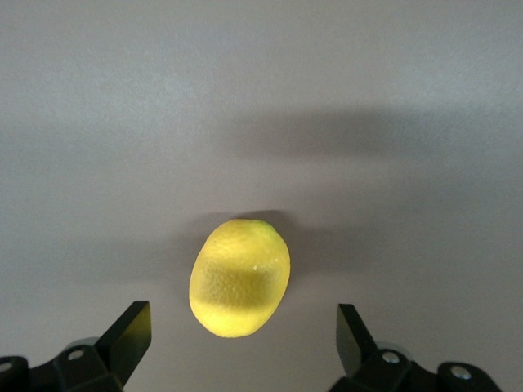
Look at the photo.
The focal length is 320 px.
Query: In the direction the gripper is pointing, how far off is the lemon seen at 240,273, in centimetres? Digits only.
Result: 2.1
